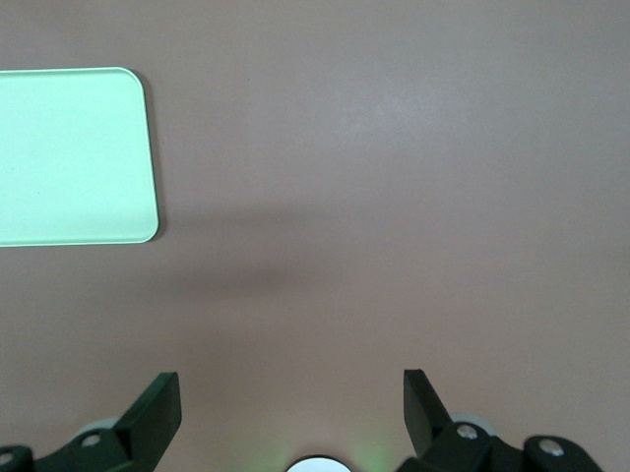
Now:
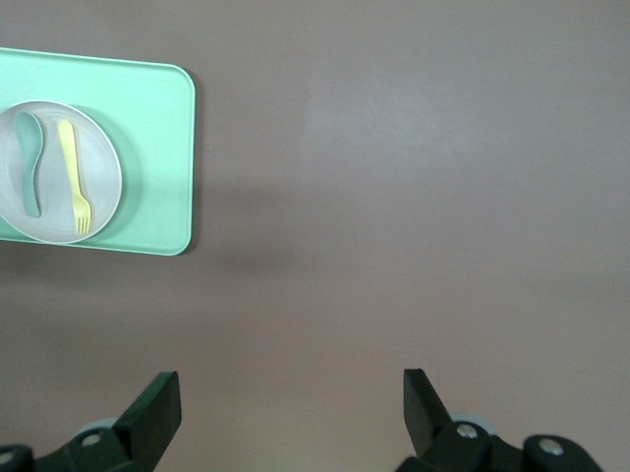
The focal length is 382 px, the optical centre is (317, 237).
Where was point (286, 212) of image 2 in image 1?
[241, 190]
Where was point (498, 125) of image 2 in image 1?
[423, 83]
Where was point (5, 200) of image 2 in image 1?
out of view
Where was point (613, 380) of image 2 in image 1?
[570, 310]
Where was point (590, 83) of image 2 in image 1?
[502, 33]
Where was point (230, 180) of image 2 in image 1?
[186, 166]
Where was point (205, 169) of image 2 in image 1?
[162, 159]
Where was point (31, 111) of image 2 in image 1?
out of view
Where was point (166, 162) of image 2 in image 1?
[127, 157]
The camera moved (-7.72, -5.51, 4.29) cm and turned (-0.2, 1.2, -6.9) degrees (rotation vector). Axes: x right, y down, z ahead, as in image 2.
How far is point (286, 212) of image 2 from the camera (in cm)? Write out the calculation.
Match in image 1: (241, 190)
Lens distortion: small
Corrected for the turn = (241, 190) rotated by (0.2, -1.2, 6.9) degrees = (239, 179)
Disparity in x = 239 − 286 = -47 px
Pixels from centre = 239 − 317 = -78 px
Depth = (focal length × move right − pixels from centre × move ahead) / disparity = (382 × (-7.72) − (-78) × 4.29) / (-47) = (-2949.04 − (-334.62)) / (-47) = -2614.42 / (-47) = 55.6 cm
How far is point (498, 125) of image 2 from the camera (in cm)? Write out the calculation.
Match in image 1: (423, 83)
Lens distortion: small
Corrected for the turn = (423, 83) rotated by (0.2, -1.2, 6.9) degrees = (432, 96)
Disparity in x = 432 − 498 = -66 px
Pixels from centre = 432 − 317 = 115 px
Depth = (focal length × move right − pixels from centre × move ahead) / disparity = (382 × (-7.72) − 115 × 4.29) / (-66) = (-2949.04 − 493.35) / (-66) = -3442.39 / (-66) = 52.2 cm
